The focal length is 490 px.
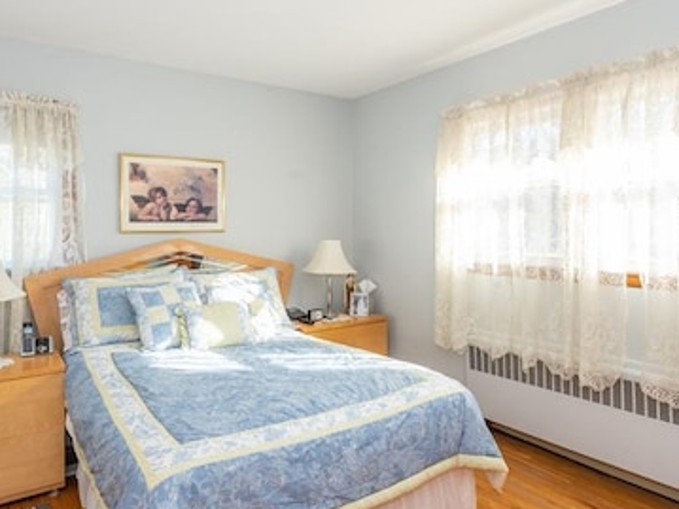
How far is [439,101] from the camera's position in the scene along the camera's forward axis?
3.73 m

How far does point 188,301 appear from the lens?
3.08 metres

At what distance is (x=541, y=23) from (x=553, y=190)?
1.01m

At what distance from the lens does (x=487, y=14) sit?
2.85m

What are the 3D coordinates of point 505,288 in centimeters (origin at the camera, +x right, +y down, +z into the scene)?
(109, 22, 324)

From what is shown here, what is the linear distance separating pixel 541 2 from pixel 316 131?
7.11 feet

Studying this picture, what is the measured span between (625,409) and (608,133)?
59.0 inches

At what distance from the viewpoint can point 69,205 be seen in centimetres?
316

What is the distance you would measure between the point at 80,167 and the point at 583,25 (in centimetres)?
324

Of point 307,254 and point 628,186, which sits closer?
point 628,186

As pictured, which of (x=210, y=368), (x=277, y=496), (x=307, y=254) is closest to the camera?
(x=277, y=496)

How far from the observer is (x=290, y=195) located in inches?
168

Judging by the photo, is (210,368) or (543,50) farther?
(543,50)

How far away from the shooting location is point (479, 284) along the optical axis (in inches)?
135

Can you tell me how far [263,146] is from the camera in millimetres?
4090

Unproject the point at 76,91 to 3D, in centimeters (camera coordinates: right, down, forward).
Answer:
(-177, -110, 323)

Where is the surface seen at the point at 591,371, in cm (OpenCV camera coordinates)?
(138, 65, 273)

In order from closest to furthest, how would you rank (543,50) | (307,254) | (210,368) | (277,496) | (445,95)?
(277,496) → (210,368) → (543,50) → (445,95) → (307,254)

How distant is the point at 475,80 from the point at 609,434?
239cm

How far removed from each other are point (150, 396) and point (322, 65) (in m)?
2.66

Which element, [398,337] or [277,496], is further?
[398,337]

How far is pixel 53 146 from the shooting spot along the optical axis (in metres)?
3.10

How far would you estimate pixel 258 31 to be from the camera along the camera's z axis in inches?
119
